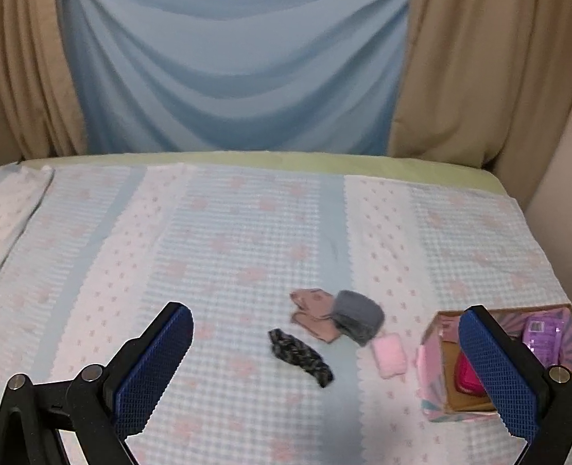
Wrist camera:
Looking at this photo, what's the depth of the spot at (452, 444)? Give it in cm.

The depth is 38 cm.

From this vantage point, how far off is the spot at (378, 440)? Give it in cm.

40 cm or so.

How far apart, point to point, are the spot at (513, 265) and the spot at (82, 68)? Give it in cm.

They're about 154 cm apart.

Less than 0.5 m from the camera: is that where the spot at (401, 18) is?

No.

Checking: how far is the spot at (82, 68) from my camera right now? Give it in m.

The camera is 0.91 m from the spot at (82, 68).

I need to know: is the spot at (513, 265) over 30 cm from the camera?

Yes.

